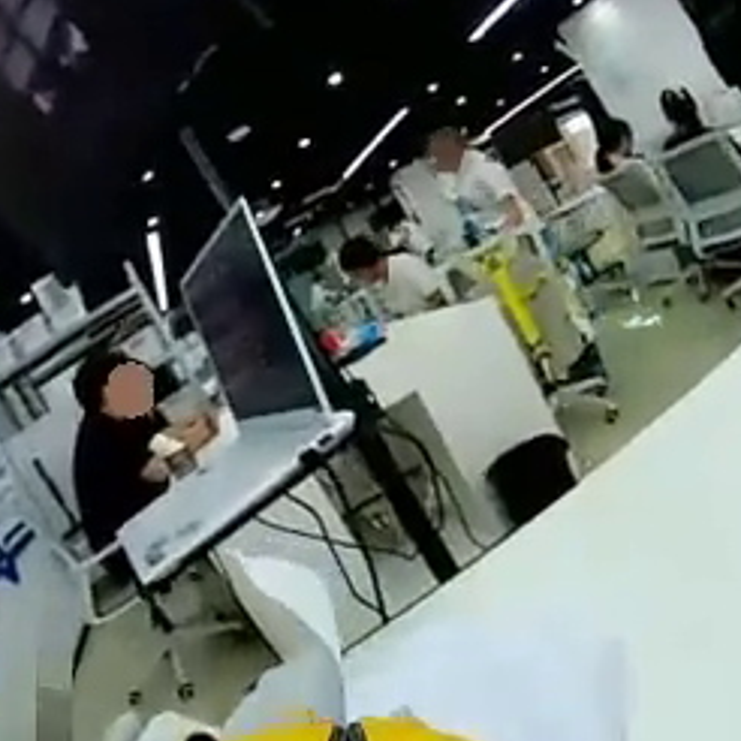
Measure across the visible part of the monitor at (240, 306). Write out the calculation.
Physical size ≈ 22.4 cm
Endpoints: (211, 239), (285, 411)
Apparent size = √((285 - 211)² + (411 - 239)²) = 187 px
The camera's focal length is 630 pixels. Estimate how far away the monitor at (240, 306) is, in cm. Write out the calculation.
Depth = focal length · physical size / apparent size = 630 · 22.4 / 187 = 75.5 cm
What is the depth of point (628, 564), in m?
0.414
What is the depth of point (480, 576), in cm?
51.6
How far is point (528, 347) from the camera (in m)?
2.169
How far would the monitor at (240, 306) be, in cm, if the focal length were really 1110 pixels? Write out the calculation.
Depth = focal length · physical size / apparent size = 1110 · 22.4 / 187 = 133.0 cm
